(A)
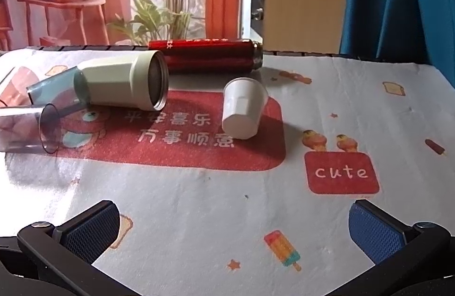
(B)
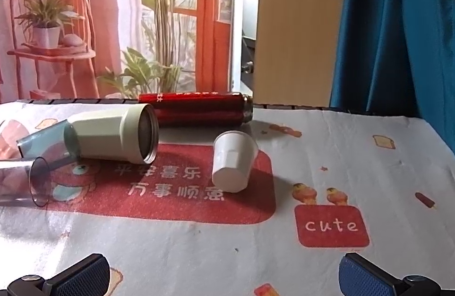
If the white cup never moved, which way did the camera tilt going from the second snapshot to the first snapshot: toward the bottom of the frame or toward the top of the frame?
Toward the bottom of the frame.
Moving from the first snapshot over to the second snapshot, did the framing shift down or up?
Up.
